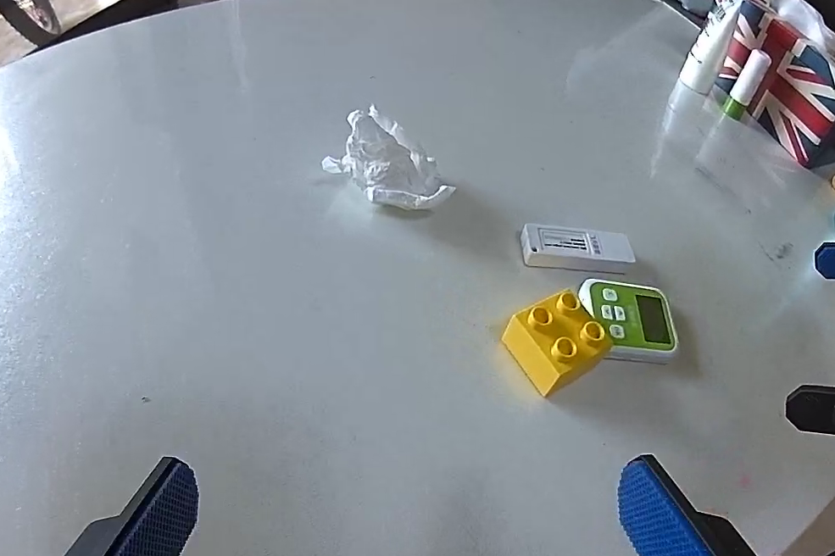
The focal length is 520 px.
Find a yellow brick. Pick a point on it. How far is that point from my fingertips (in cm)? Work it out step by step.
Where the fingertips would meet: pixel (408, 458), depth ≈ 13.1 cm
Yellow brick: pixel (555, 341), depth ≈ 19.3 cm
Ahead = object depth − fingertip depth = 19.3 − 13.1 = 6.2 cm
Right of the fingertips ≈ 5.6 cm
Down from the fingertips ≈ -2.7 cm
Distance = √(ahead² + right² + down²) = √(6.2² + 5.6² + (-2.7)²) = 8.8 cm
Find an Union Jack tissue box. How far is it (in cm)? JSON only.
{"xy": [815, 101], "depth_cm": 30.7}
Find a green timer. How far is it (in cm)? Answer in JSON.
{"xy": [636, 315], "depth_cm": 22.2}
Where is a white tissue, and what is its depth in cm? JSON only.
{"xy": [391, 166], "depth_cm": 23.1}
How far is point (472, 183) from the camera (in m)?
0.27
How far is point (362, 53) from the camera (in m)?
0.33
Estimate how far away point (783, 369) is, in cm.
22.6
